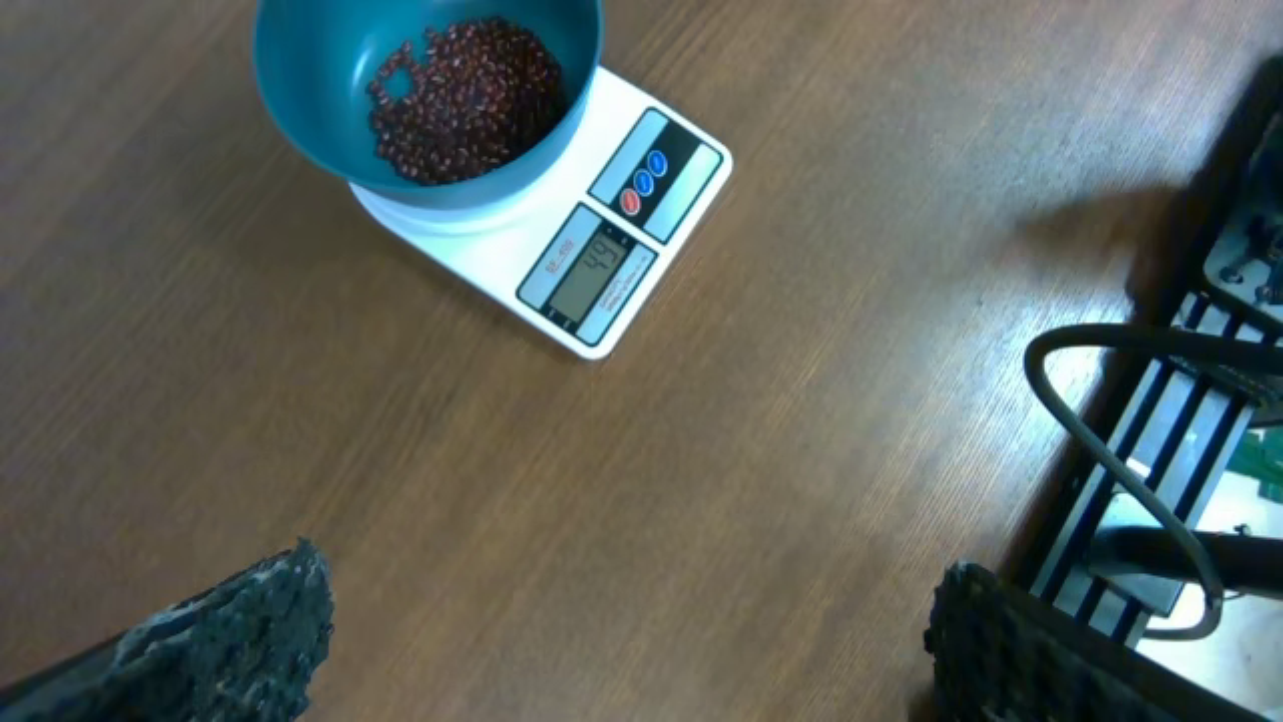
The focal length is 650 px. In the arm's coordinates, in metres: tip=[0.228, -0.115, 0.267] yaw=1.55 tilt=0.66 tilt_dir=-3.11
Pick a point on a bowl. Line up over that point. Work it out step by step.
Bowl: pixel (327, 41)
Spot straight below the gripper: (657, 520)
Offset right in the image ≈ -0.179 m
Offset up in the image ≈ 0.251 m
Image right, in the arm's axes = (cos(yaw), sin(yaw)) = (cos(1.55), sin(1.55)) = (0.021, 1.000)
Image up, in the arm's axes = (-sin(yaw), cos(yaw)) = (-1.000, 0.021)
Move = offset right · image right + offset up · image up = -0.179 · (0.021, 1.000) + 0.251 · (-1.000, 0.021) = (-0.255, -0.174) m
Goal = tip + move = (0.228, -0.115) + (-0.255, -0.174) = (-0.027, -0.289) m
Length of the move = √((-0.255)² + (-0.174)²) = 0.309 m
Lined up already (within 0.02 m)? 0.309 ≥ 0.02, so no
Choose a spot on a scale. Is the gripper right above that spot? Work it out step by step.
Scale: pixel (568, 249)
Spot straight below the gripper: (657, 520)
Offset right in the image ≈ -0.052 m
Offset up in the image ≈ 0.152 m
Image right, in the arm's axes = (cos(yaw), sin(yaw)) = (cos(1.55), sin(1.55)) = (0.021, 1.000)
Image up, in the arm's axes = (-sin(yaw), cos(yaw)) = (-1.000, 0.021)
Move = offset right · image right + offset up · image up = -0.052 · (0.021, 1.000) + 0.152 · (-1.000, 0.021) = (-0.153, -0.049) m
Goal = tip + move = (0.228, -0.115) + (-0.153, -0.049) = (0.075, -0.164) m
Length of the move = √((-0.153)² + (-0.049)²) = 0.161 m
Lined up (within 0.02 m)? 0.161 ≥ 0.02, so no
